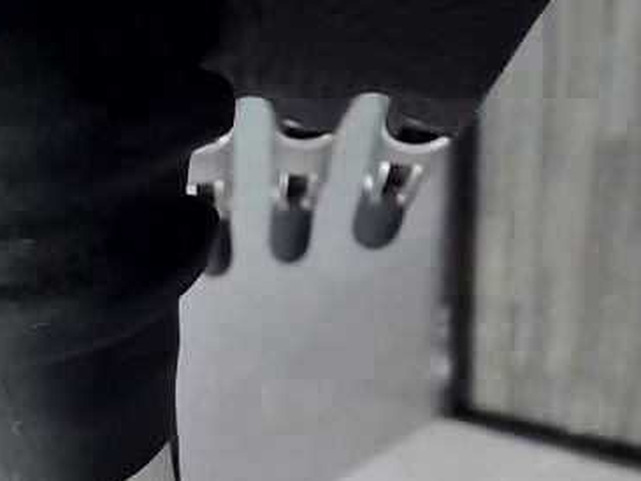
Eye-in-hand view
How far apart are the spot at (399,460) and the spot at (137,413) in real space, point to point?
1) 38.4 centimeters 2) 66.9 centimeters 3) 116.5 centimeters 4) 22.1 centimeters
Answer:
2
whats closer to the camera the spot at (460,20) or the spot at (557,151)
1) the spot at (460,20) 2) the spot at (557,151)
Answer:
1
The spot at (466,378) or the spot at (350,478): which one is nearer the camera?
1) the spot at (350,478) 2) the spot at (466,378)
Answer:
1
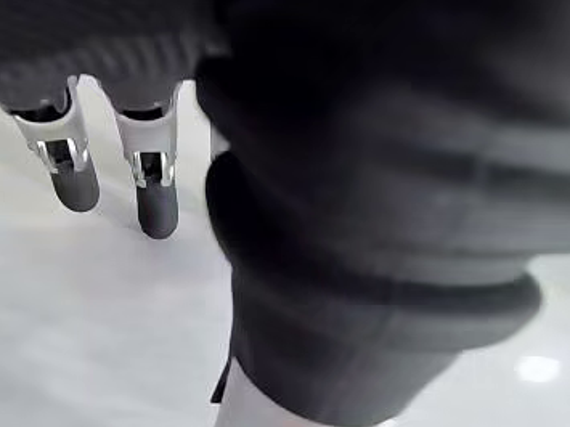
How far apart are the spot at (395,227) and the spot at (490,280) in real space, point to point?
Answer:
1.5 centimeters
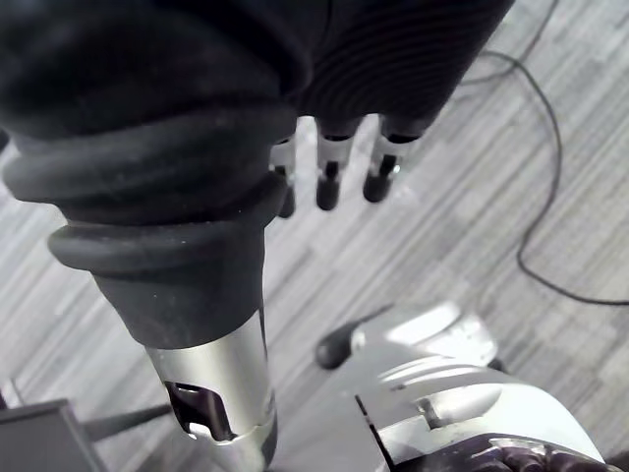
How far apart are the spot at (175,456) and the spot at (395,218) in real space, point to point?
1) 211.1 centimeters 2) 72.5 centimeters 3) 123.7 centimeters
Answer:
2
